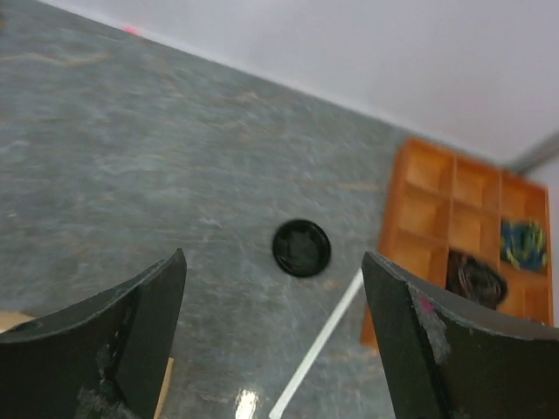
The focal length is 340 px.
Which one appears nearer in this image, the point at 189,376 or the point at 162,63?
the point at 189,376

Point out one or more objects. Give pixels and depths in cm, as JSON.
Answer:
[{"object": "orange compartment tray", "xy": [442, 209], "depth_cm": 56.2}, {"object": "white straw", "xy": [314, 352], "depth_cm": 47.2}, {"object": "round black lid", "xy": [301, 248], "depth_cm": 52.1}]

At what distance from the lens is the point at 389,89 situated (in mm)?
599

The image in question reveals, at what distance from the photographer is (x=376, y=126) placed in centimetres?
64.1

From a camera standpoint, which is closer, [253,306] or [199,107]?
[253,306]

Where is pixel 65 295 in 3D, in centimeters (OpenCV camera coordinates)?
(-28.3, 11.4, 45.1)

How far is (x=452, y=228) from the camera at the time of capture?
57.1cm

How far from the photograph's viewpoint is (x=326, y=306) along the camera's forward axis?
0.50 metres

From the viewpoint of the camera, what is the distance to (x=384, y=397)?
46.5 centimetres

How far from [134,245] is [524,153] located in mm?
699

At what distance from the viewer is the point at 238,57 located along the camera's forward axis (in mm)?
631

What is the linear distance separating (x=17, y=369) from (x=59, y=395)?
0.01 metres

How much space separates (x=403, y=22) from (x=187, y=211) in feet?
1.39

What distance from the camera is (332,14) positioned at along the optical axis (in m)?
0.51

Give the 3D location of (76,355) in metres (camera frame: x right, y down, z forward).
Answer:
(-0.040, 0.029, 0.066)

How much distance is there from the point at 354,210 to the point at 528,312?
11.83 inches

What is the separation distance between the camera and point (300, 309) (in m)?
0.49

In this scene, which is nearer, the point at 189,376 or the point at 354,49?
the point at 189,376
